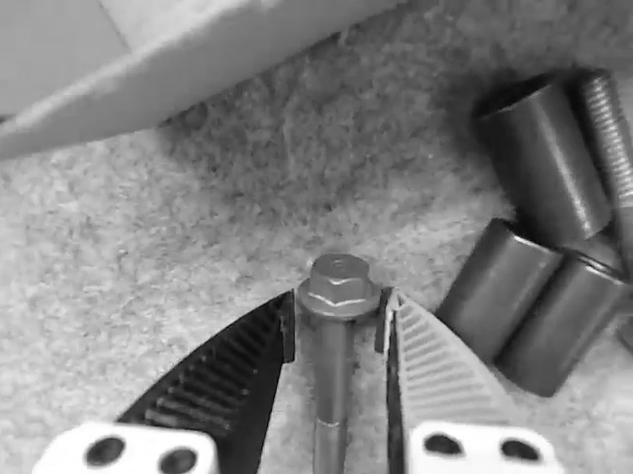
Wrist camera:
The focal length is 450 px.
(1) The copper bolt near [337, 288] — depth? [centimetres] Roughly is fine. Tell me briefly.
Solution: Roughly 11 cm.
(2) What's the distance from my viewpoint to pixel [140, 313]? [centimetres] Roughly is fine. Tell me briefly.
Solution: About 13 cm from the camera.
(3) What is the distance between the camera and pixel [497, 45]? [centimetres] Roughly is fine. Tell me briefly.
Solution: Maybe 10 cm.
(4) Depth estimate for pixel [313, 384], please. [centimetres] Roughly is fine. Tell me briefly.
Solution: Around 14 cm.
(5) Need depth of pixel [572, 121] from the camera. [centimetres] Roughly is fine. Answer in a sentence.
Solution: Pixel [572, 121] sits about 10 cm away.
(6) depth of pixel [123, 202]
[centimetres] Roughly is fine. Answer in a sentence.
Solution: It's 12 cm away.
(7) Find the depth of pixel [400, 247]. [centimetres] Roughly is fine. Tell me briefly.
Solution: 12 cm from the camera.
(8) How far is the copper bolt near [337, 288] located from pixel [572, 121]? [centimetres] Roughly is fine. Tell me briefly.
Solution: Roughly 6 cm.
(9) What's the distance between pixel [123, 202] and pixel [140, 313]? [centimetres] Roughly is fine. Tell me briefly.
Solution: 3 cm
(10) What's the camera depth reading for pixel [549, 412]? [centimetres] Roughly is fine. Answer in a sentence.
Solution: That's 13 cm.
